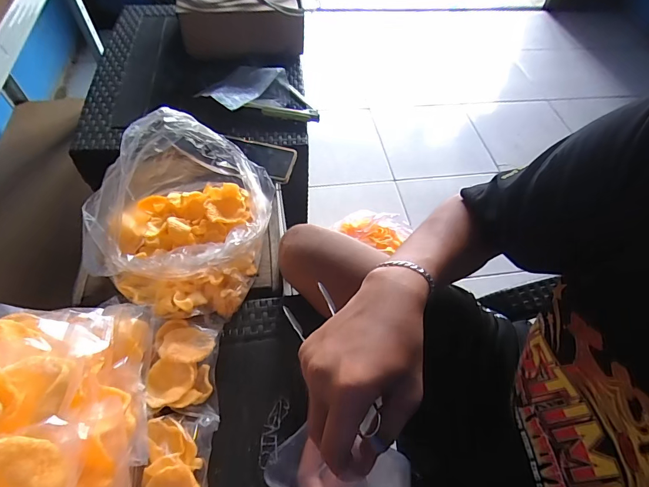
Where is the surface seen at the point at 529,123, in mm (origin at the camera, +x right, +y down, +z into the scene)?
(861, -504, 1561)

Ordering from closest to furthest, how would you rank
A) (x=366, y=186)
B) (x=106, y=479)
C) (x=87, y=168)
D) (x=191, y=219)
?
(x=106, y=479), (x=191, y=219), (x=87, y=168), (x=366, y=186)

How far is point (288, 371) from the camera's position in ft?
1.561

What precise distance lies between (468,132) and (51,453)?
1432 millimetres

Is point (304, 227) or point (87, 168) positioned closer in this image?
point (304, 227)

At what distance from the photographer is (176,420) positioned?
40.4 cm

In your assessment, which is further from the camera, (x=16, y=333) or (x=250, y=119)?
(x=250, y=119)

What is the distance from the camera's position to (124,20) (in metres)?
0.878

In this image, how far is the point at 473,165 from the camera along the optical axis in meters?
1.472

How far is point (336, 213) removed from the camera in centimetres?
124.5

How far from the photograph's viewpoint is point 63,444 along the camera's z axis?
25.4 centimetres

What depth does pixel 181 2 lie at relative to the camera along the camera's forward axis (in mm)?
741

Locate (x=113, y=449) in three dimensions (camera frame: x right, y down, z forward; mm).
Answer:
(-193, 188, 341)

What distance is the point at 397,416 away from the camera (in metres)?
0.254

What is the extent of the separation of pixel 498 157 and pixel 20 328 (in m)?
1.556

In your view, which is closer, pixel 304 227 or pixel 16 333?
pixel 16 333

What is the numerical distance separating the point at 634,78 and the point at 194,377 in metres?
2.119

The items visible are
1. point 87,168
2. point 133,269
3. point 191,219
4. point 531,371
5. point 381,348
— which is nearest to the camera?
point 381,348

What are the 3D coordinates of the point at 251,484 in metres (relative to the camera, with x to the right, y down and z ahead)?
(-0.081, 0.266, 0.410)

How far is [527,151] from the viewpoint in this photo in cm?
151.5

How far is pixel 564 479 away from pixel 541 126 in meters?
1.585

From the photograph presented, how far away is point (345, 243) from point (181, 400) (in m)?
0.266

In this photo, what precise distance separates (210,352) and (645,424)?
0.413 m
